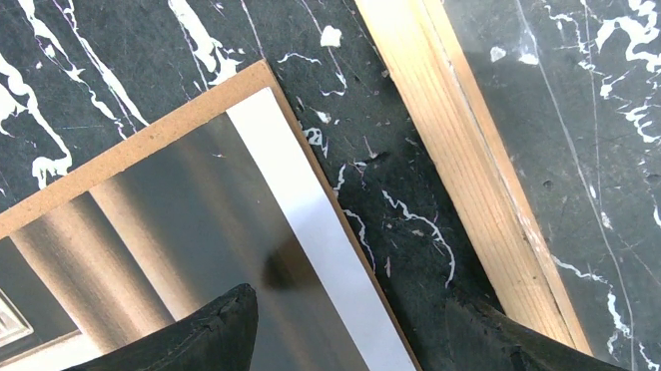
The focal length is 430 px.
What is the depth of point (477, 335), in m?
0.11
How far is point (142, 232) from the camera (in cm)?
15.8
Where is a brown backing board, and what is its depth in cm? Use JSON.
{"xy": [409, 27], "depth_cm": 12.2}
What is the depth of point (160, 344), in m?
0.09
